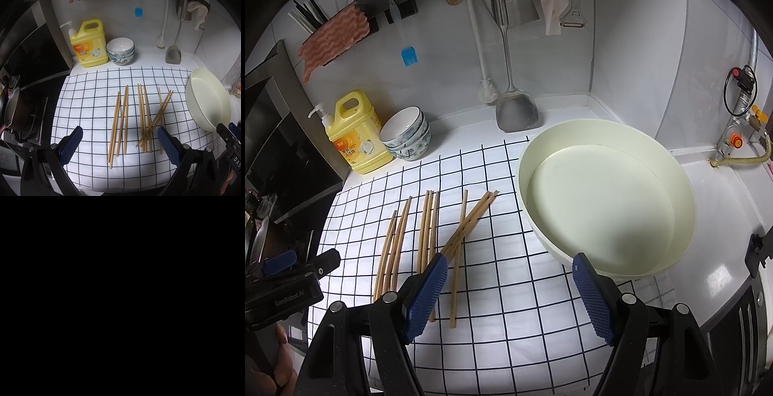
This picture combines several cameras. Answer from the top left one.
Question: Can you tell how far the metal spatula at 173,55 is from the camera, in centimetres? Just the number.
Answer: 35.6

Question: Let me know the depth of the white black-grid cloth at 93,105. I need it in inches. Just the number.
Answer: 12.5

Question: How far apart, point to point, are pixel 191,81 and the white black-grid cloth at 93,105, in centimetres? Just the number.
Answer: 36.0

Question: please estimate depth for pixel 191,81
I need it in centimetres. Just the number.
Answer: 24.9

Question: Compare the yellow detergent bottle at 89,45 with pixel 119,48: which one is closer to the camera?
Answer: yellow detergent bottle at 89,45

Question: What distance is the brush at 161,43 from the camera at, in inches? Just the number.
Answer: 14.7

